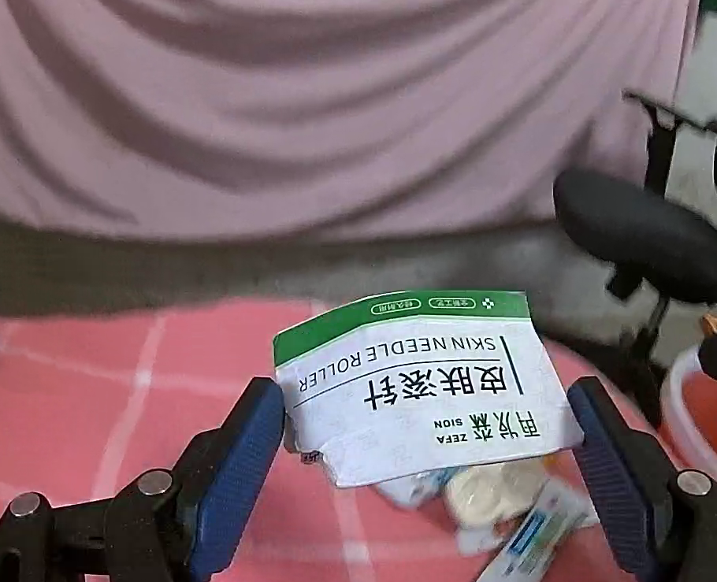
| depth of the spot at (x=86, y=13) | 0.702 metres |
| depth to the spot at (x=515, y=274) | 1.264 metres |
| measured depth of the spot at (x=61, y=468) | 0.174 metres |
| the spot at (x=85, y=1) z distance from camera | 0.691 metres |
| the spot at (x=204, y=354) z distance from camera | 0.272 metres |
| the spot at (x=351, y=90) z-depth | 0.902 metres |
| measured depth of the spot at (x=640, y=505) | 0.064 metres |
